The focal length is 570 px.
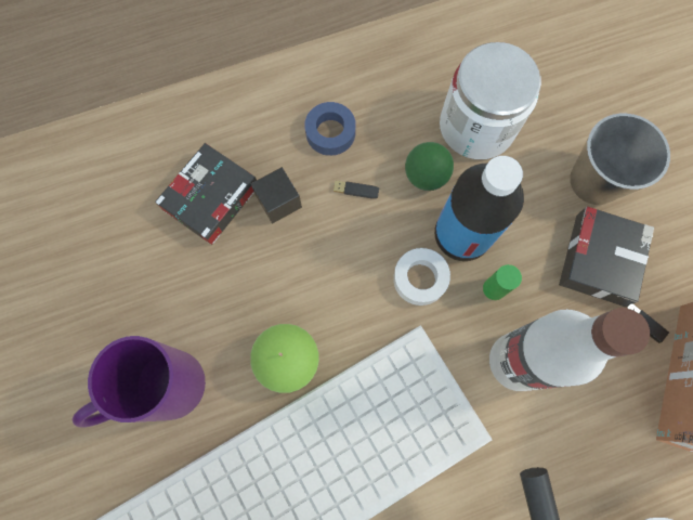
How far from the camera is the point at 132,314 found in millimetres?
595

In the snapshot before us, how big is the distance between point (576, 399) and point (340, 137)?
0.37 meters

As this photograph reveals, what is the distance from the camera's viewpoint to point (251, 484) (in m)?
0.54

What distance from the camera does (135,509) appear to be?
530mm

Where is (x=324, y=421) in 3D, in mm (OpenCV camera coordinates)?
(-22, 158, 551)

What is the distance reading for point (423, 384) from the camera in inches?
22.09

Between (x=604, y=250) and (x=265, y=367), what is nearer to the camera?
(x=265, y=367)

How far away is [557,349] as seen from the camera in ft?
1.39

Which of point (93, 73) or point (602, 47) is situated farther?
point (93, 73)

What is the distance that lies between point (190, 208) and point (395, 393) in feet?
0.94

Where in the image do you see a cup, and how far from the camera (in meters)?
[619, 159], 0.624 meters

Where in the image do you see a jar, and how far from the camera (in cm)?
(489, 100), 54.8 cm

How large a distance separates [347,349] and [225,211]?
19.2 cm

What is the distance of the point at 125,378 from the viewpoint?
538 millimetres

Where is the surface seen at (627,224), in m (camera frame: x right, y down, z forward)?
(0.293, -0.037, 0.591)

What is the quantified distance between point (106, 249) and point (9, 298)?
11.1 centimetres

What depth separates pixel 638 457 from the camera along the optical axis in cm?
56.0

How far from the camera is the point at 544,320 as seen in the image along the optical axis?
0.45 metres

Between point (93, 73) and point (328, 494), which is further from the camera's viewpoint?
point (93, 73)
